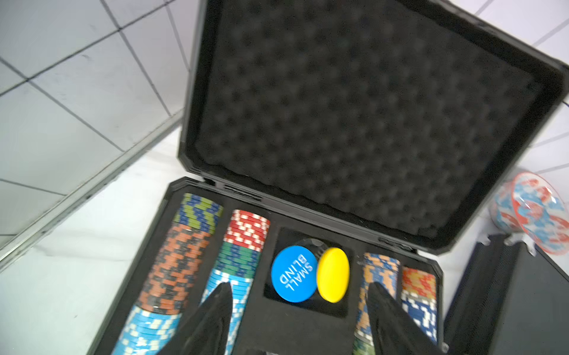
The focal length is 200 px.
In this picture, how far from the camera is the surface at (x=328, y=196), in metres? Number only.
0.225
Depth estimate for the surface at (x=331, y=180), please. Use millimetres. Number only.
219
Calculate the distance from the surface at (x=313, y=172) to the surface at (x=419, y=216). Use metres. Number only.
0.136
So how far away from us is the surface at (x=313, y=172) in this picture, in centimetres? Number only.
21.7
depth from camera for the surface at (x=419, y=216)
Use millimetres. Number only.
234
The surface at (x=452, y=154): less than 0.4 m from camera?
Yes
